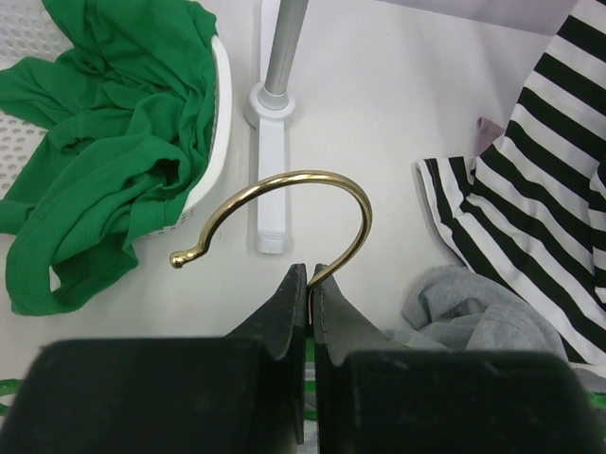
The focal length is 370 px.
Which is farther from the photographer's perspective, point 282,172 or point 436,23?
point 436,23

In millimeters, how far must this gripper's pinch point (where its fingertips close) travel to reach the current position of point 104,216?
178

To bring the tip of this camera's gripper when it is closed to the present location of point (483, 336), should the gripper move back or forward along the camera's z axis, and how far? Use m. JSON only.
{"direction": "forward", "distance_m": 0.132}

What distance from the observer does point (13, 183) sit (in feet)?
1.105

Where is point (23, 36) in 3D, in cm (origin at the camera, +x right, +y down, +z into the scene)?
(-29.1, -19.6, 37.5)

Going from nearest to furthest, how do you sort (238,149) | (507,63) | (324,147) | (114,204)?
(114,204) < (238,149) < (324,147) < (507,63)

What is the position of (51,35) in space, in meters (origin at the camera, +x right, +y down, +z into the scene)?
(-0.261, -0.196, 0.373)

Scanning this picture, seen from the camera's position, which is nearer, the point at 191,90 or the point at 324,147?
the point at 191,90

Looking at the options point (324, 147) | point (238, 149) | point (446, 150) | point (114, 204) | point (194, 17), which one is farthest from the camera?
point (446, 150)

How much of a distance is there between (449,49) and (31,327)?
25.38 inches

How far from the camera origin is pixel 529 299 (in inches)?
15.19

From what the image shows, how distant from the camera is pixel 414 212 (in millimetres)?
436

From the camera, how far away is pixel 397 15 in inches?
23.18

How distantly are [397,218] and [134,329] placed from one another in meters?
0.293

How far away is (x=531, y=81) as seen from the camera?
408mm

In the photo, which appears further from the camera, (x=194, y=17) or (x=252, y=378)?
(x=194, y=17)

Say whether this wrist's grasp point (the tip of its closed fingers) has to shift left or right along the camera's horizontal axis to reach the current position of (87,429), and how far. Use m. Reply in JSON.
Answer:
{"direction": "left", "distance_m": 0.019}

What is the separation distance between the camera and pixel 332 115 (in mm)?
472

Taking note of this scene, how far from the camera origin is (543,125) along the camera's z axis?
414mm

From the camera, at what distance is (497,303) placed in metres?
0.365

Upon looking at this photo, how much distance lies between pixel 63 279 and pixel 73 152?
13.2 centimetres

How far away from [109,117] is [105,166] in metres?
0.117

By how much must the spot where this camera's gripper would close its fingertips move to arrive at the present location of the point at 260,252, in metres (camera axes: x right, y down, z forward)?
(-0.046, 0.004, 0.208)

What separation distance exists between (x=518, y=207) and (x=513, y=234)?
31 mm

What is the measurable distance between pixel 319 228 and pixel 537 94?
0.938 ft

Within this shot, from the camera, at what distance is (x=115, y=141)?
290 millimetres

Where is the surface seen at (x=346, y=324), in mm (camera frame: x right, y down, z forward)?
(9, 23, 86)
